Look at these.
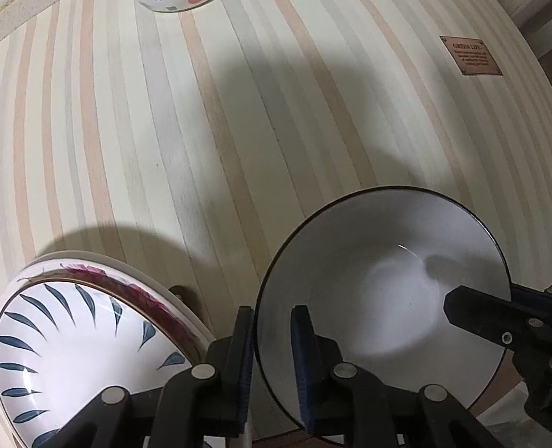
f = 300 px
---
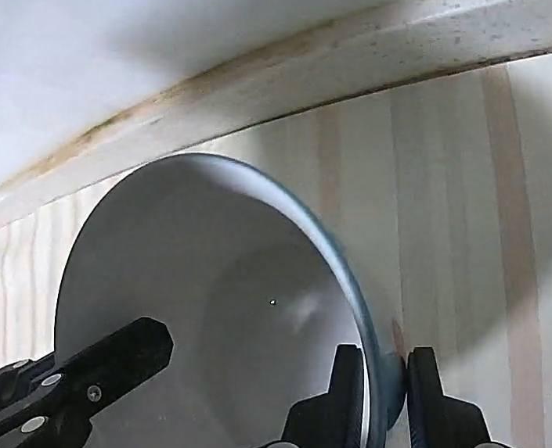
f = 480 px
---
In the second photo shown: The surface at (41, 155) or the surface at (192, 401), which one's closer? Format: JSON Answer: {"value": "surface at (192, 401)"}
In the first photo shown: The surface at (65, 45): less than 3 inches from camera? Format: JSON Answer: {"value": false}
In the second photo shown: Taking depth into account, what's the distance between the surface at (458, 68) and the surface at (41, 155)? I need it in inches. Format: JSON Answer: {"value_in": 11.9}
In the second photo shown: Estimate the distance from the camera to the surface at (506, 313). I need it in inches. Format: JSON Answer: {"value_in": 6.9}
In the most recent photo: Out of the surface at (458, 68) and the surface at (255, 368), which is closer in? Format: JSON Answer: {"value": "surface at (255, 368)"}
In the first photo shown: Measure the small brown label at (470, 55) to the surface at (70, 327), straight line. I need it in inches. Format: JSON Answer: {"value_in": 16.9}
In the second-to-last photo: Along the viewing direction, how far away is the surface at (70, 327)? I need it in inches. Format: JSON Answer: {"value_in": 5.8}
